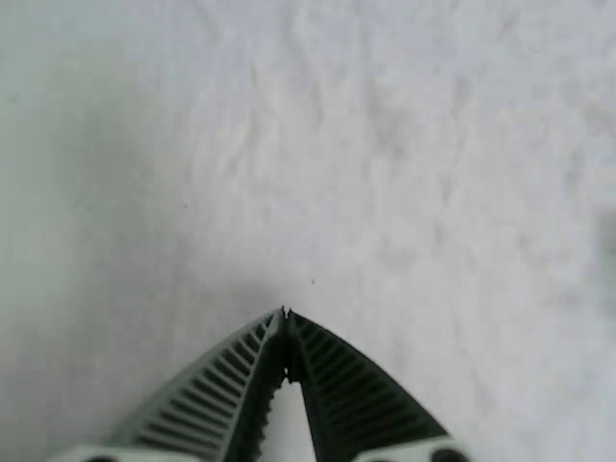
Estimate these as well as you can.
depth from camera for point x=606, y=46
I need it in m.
0.191
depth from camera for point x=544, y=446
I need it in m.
0.157
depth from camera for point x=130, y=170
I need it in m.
0.168
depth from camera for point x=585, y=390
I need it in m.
0.159
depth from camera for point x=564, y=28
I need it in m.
0.190
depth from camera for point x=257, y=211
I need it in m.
0.169
